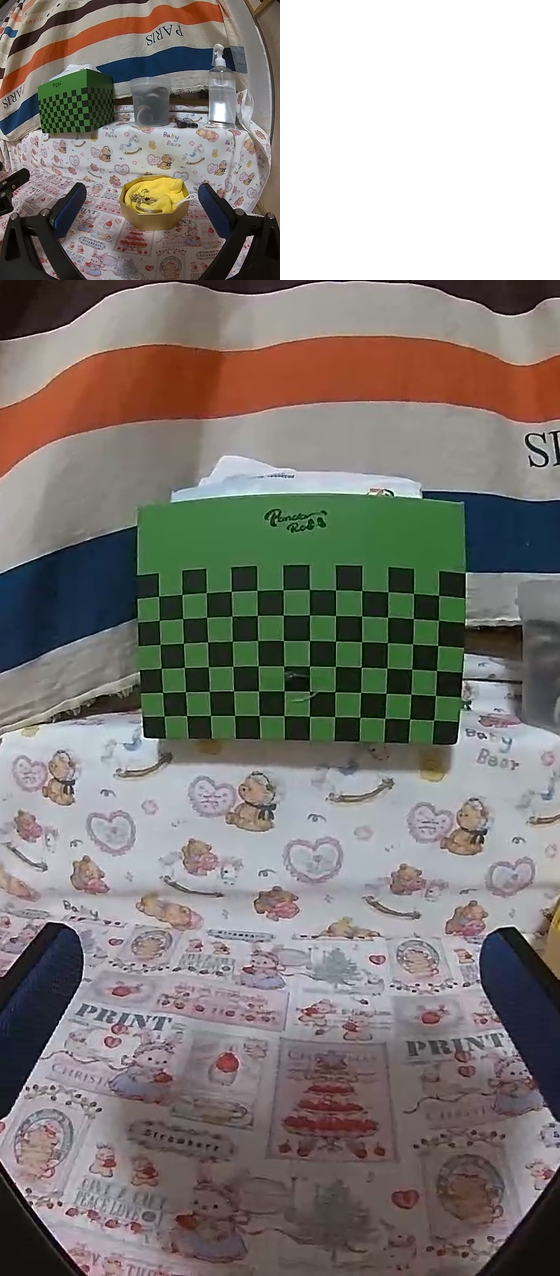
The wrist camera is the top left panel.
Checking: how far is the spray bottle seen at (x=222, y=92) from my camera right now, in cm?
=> 24.6 centimetres.
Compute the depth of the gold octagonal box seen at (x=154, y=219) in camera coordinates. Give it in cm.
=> 16.6 centimetres.
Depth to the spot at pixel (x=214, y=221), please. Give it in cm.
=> 6.6 centimetres.
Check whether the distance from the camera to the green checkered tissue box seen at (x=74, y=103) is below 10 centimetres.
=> No.
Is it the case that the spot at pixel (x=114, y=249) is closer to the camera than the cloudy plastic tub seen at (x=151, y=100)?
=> Yes.
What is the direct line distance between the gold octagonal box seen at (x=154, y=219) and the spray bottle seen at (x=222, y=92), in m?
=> 0.292 metres.
